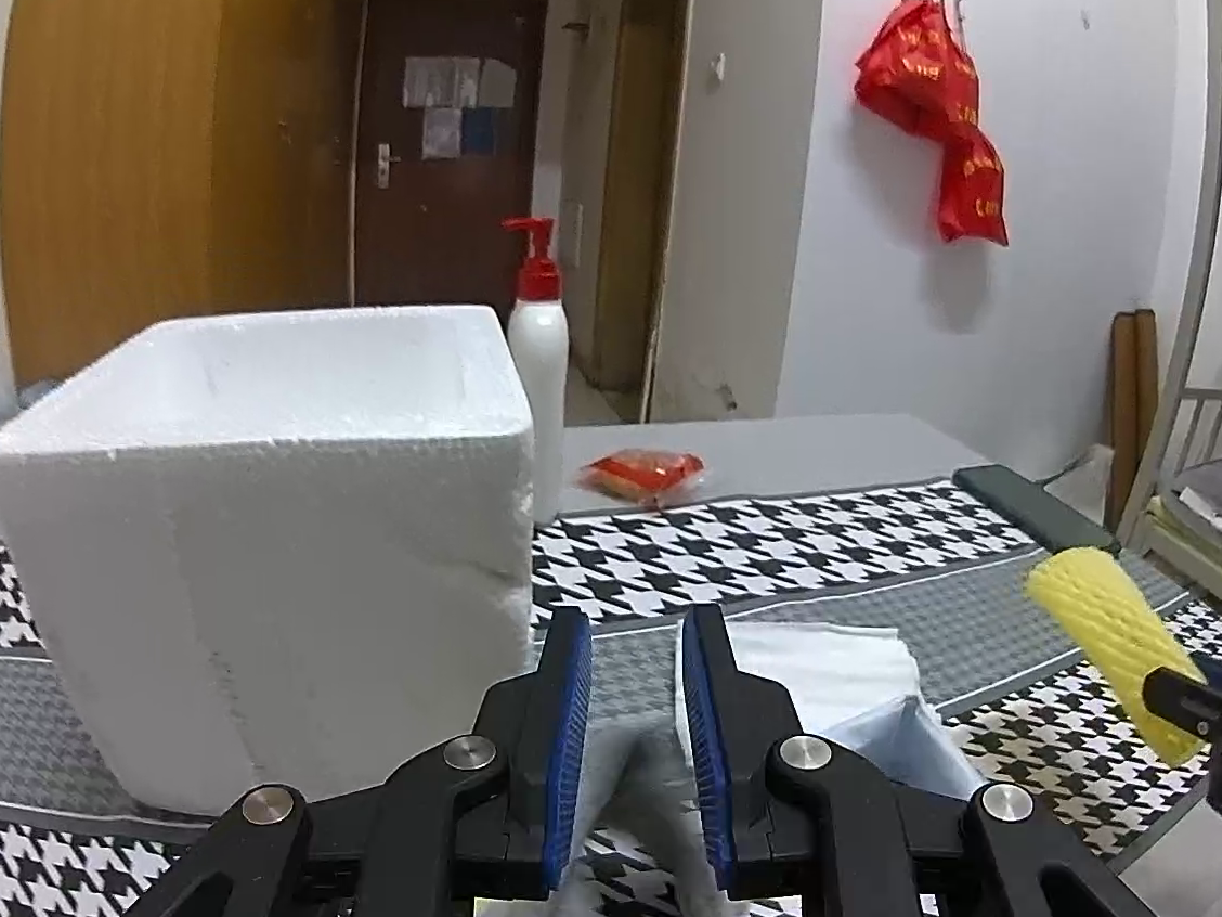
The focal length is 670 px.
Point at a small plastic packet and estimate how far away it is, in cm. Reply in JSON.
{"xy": [649, 477], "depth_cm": 47.9}
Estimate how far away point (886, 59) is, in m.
1.17
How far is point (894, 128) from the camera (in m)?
1.33
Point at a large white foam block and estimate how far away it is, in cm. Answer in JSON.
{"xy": [270, 527], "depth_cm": 15.9}
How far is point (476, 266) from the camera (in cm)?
368.9
